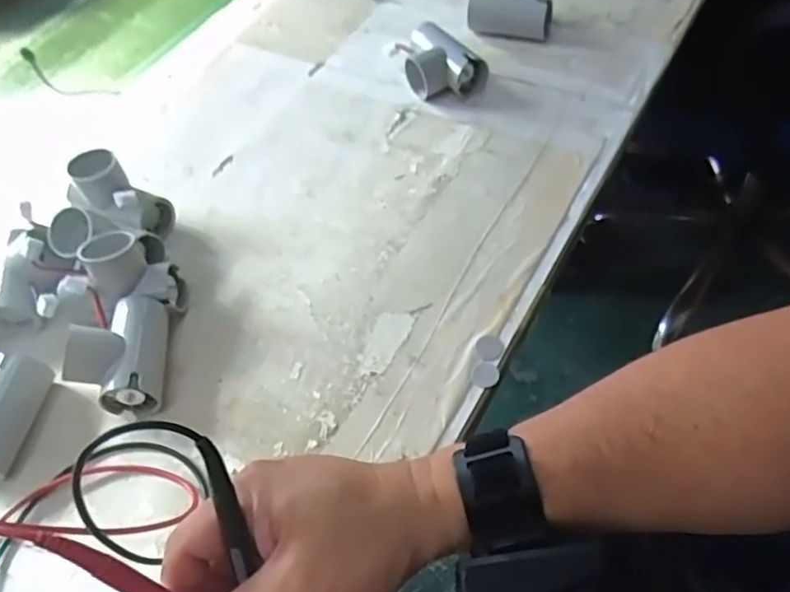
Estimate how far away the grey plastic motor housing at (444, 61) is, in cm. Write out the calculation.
Endpoints: (421, 24), (469, 96)
Real size ≈ 7.6 cm
Size in the image = √((469 − 421)² + (96 − 24)²) = 87 px
Focal length ≈ 650 px
Depth = focal length × real size / size in the image = 650 × 7.6 / 87 = 56.8 cm
